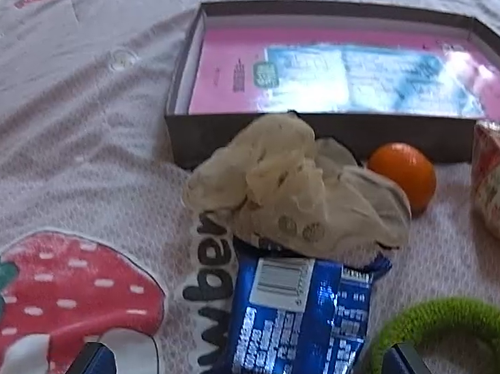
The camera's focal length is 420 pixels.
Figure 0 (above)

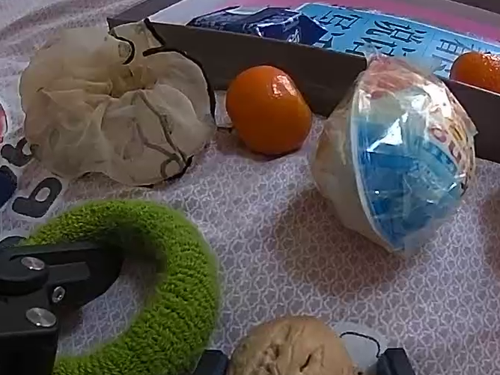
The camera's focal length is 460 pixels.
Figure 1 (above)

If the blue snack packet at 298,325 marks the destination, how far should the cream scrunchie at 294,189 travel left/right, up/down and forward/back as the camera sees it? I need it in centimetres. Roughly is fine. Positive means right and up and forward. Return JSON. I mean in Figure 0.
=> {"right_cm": 0, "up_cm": -5, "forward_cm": -2}
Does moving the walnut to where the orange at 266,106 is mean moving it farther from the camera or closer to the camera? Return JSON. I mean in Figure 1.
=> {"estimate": "farther"}
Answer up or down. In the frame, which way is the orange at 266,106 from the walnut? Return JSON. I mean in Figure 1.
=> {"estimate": "up"}
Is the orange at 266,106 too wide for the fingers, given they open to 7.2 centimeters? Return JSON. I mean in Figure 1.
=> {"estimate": false}
